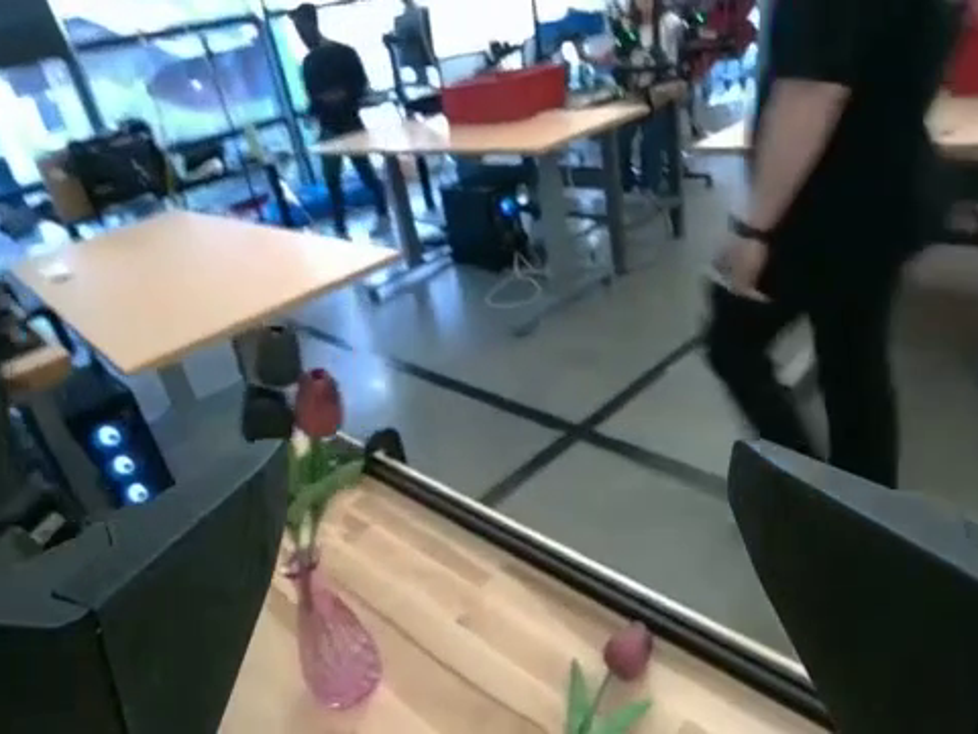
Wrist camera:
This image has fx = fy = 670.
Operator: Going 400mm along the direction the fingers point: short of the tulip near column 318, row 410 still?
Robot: no
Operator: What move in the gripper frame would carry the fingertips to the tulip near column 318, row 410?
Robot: You'd move 10.5cm left, 12.4cm down and 29.4cm forward.
